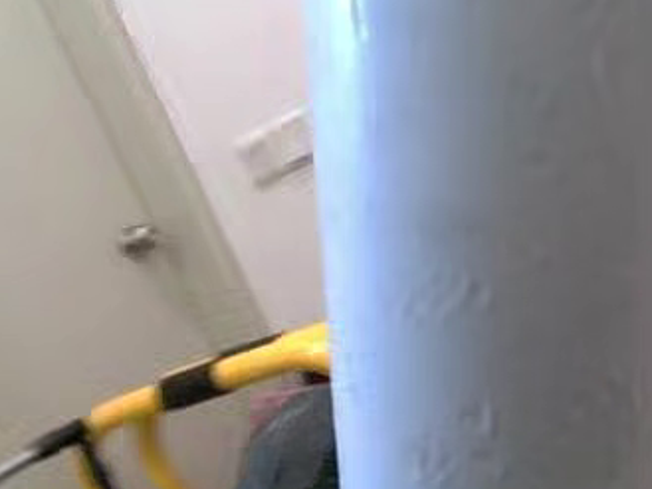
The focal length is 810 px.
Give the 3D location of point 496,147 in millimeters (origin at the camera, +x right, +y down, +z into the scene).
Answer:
(11, -6, 52)

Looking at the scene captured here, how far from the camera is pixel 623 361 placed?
0.056 m

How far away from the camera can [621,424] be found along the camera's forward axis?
5.6cm

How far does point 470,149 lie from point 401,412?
0.062ft

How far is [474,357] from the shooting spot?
55mm

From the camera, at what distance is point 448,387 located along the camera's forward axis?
0.055 metres

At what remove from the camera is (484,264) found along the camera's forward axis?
5.4 cm

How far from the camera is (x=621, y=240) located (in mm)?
54

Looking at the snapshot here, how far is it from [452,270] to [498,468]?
0.56 inches

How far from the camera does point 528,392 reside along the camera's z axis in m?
0.054

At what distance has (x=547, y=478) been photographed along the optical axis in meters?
0.054

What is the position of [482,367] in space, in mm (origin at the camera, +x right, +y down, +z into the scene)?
(11, 9, 55)

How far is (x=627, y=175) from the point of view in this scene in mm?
53

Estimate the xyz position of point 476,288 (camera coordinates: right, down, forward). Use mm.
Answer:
(10, 3, 54)
